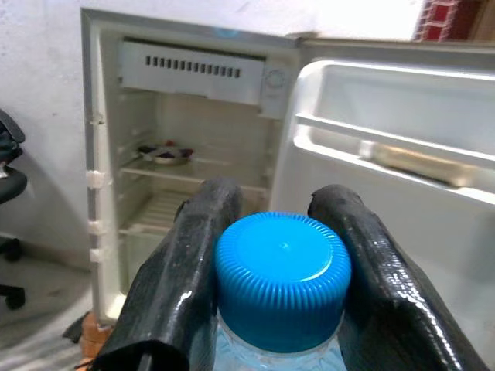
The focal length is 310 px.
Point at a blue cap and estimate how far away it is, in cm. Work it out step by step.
Pixel: (282, 263)
Endpoints: (283, 212), (283, 352)
Size in the image = 352 - 212 = 140 px
Physical size ~ 3.1 cm
Depth = focal length * physical size / size in the image = 310 * 3.1 / 140 = 6.9 cm
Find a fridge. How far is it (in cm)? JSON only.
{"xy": [289, 116], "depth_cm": 51.5}
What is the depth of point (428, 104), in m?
0.45
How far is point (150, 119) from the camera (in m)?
0.92
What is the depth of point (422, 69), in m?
0.46
